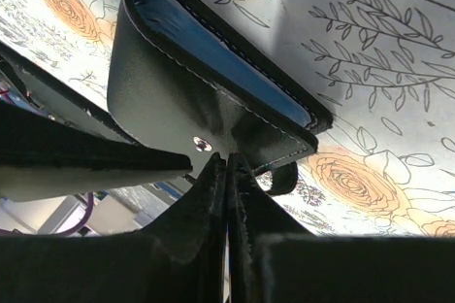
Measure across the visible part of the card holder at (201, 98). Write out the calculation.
True size ≈ 6.9 cm
Opposite edges: (117, 27), (280, 165)
Apparent size = √((280 − 117)² + (165 − 27)²) = 214 px
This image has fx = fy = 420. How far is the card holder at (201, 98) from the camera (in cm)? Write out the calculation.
Depth = focal length × true size / apparent size = 420 × 6.9 / 214 = 13.5 cm
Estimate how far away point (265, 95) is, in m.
0.128
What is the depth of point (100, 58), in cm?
21.9
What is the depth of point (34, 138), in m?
0.109
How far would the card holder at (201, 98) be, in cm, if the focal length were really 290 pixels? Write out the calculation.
Depth = focal length × true size / apparent size = 290 × 6.9 / 214 = 9.4 cm
